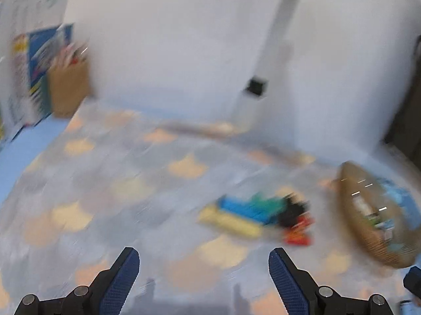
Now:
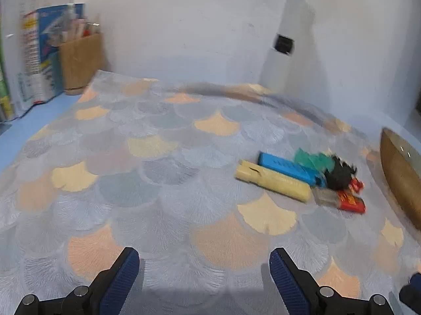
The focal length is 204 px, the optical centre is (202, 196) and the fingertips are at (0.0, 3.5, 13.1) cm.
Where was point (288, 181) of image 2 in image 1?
[244, 221]
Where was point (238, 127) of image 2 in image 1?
[206, 169]
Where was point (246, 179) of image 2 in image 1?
[209, 221]
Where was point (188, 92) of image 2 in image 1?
[165, 129]
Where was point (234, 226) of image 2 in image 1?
[197, 261]
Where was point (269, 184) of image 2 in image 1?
[227, 224]
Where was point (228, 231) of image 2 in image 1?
[193, 265]
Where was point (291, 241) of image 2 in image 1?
[240, 272]
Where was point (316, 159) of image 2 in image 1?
[269, 203]
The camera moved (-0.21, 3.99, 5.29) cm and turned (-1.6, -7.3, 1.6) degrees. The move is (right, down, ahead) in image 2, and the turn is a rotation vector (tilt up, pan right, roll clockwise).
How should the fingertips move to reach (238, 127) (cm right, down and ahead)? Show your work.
Same point in image 1: (206, 169)
Lens distortion: too large to triangulate
Depth ≈ 25.4 cm
Right of the camera ≈ 4.8 cm
Down from the camera ≈ -9.1 cm
From the fingertips = (right, down, depth) − fingertips = (4.8, -9.1, 25.4) − (0.0, 3.5, 13.1) = (4.8, -12.6, 12.3) cm
Is that point where the fingertips would close? no
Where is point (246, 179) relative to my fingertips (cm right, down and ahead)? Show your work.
Same point in image 1: (209, 221)
Lens distortion: small
Without the rotation = (209, 221) rotated by (1.6, 7.3, -1.6) degrees = (236, 215)
Disparity in y = 215 − 179 = 36 px
Pixels from centre = 215 − 196 = 19 px
Depth = (focal length × move down − pixels from centre × move ahead) ÷ disparity = (204 × 3.99 − 19 × 5.29) ÷ 36 = (813.96 − 100.51) ÷ 36 = 713.45 ÷ 36 = 19.8 cm
Right of the camera = (x − centre x) × depth ÷ focal length = (246 − 202) × 19.8 ÷ 204 = 4.3 cm
Down from the camera = (y − centre y) × depth ÷ focal length = (179 − 196) × 19.8 ÷ 204 = -1.7 cm
From the fingertips = (right, down, depth) − fingertips = (4.3, -1.7, 19.8) − (0.0, 3.5, 13.1) = (4.3, -5.2, 6.7) cm
Is that point where the fingertips would close? no
